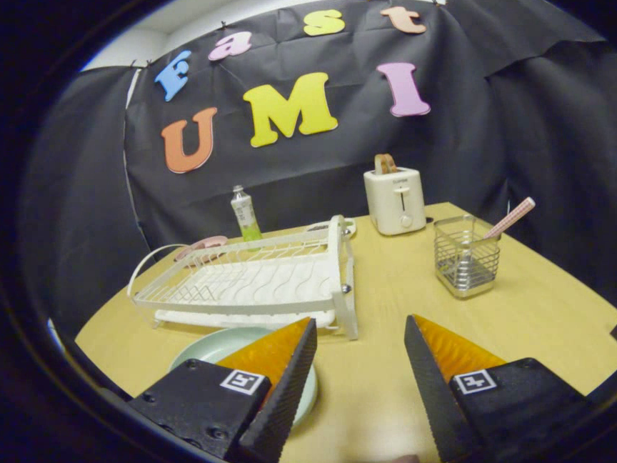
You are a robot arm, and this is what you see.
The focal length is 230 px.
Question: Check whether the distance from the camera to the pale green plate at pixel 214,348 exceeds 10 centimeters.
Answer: Yes.

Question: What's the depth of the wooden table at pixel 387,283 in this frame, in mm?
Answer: 357 millimeters.

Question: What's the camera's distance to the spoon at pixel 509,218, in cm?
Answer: 20.7 centimeters.

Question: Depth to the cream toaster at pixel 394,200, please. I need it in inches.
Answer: 19.9 inches.

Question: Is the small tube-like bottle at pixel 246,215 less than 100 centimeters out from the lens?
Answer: Yes.

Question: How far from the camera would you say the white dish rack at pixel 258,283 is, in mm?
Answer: 445 millimeters.

